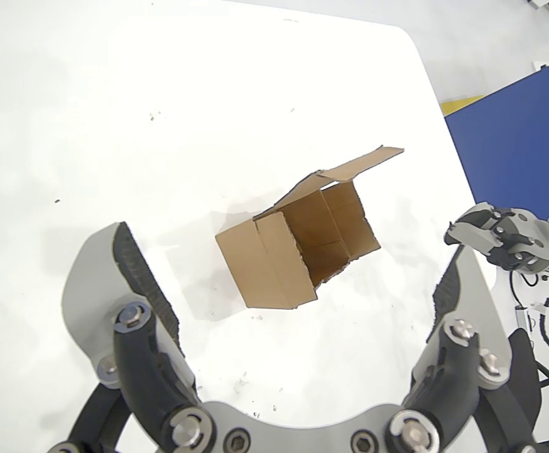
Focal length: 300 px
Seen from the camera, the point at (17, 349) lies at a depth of 8 inches.
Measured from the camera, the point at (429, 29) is 98 inches away.
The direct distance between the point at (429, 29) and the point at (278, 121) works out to 116 inches.
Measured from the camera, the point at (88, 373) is 9 inches away.
